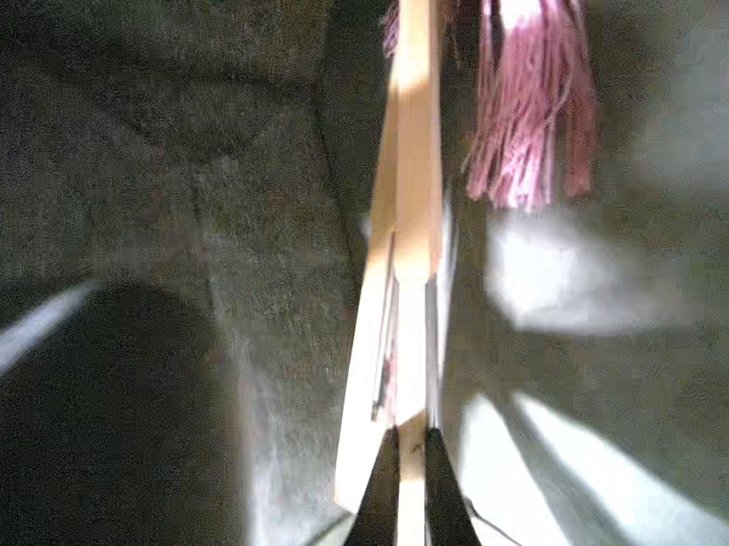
* **TCP vertical move in camera frame for the folding fan at pixel column 401, row 283:** up
* **TCP lateral offset to the folding fan at pixel column 401, row 283:** 0.3 cm to the left
* **gripper approach offset of the folding fan at pixel column 401, row 283:** 0.6 cm
